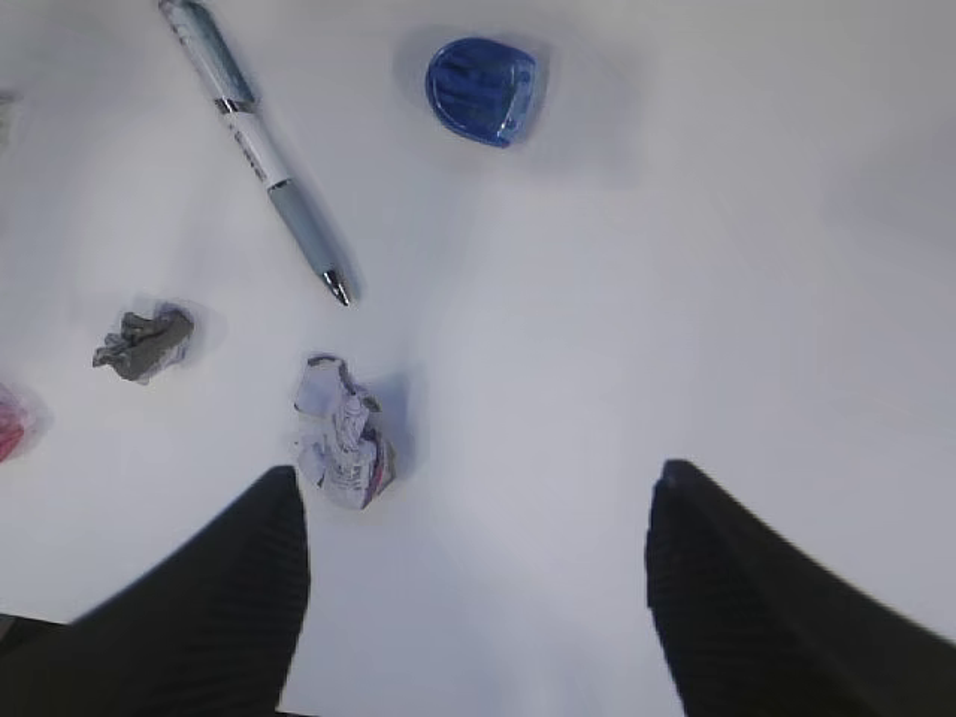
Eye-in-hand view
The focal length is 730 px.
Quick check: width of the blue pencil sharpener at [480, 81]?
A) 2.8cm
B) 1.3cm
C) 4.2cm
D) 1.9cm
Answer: C
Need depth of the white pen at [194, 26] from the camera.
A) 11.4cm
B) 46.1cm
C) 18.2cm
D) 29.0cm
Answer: D
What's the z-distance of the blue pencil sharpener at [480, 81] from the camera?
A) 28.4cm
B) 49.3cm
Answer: A
